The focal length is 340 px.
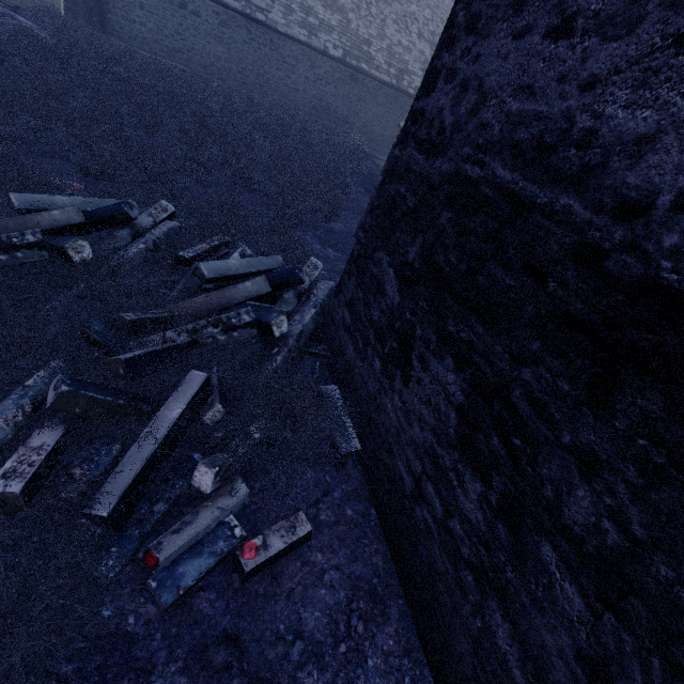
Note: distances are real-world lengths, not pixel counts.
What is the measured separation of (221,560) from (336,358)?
2.08 metres

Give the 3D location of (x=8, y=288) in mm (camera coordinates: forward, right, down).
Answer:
(3008, -2937, -475)

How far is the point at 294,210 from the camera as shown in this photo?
22.0ft

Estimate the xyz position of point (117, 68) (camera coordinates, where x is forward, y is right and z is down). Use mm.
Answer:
(9938, -6537, -7934)

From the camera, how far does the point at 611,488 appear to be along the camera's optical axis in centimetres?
131

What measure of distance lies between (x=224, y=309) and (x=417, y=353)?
200cm

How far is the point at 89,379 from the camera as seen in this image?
2.39m

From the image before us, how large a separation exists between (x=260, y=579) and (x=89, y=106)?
9169mm

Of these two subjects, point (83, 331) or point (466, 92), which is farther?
point (83, 331)

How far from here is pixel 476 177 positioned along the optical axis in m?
2.06

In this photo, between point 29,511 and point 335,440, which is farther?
point 335,440

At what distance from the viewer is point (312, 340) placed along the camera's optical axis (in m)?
4.09

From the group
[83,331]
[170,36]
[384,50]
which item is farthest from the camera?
[384,50]

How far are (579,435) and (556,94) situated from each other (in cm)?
159

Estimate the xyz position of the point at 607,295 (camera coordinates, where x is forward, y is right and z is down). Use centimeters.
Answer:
(136, 106, -19)

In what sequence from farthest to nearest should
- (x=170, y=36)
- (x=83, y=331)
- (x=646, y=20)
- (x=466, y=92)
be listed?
1. (x=170, y=36)
2. (x=83, y=331)
3. (x=466, y=92)
4. (x=646, y=20)

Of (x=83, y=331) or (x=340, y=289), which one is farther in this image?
(x=340, y=289)

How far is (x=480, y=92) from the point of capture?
2.10 metres

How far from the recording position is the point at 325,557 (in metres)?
2.42

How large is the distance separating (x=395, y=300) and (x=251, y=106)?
12.1 meters

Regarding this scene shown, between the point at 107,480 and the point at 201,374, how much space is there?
35.5 inches

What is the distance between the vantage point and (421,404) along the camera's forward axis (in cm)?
236

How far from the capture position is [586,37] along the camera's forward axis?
1.53 m
